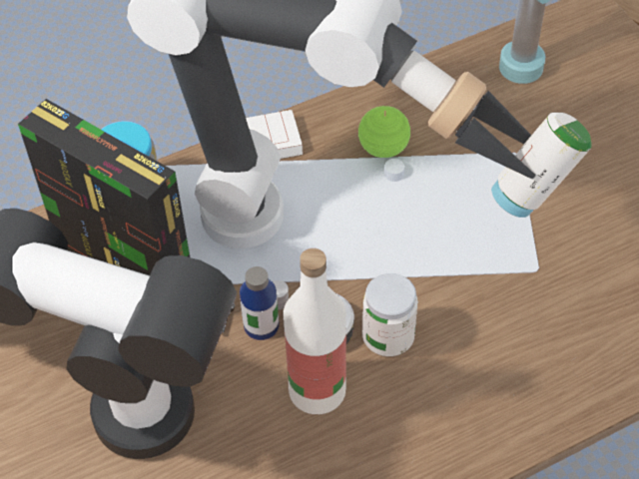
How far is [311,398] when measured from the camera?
155.6 centimetres

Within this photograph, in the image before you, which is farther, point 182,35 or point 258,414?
point 258,414

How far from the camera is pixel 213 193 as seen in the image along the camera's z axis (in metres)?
1.668

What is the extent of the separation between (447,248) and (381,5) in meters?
0.429

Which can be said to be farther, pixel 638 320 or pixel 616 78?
pixel 616 78

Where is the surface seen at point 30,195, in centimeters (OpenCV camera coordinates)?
(-66.2, -10.2, 276.6)

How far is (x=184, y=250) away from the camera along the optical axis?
5.212ft

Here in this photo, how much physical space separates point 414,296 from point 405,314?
0.026 m

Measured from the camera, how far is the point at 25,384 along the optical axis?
1.622 metres

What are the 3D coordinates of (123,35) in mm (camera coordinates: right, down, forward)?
(-498, -518, 3068)

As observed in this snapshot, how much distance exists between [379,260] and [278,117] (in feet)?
0.975

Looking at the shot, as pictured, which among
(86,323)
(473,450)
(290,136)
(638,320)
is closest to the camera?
(86,323)

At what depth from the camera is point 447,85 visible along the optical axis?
4.782ft

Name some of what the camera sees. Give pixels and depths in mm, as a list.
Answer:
- bottle [316, 339]: 1438 mm

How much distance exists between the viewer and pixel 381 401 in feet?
5.245

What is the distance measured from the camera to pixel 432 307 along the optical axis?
1.685 metres

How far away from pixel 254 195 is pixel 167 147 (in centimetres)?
123.1

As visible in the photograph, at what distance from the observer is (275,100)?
9.608 feet
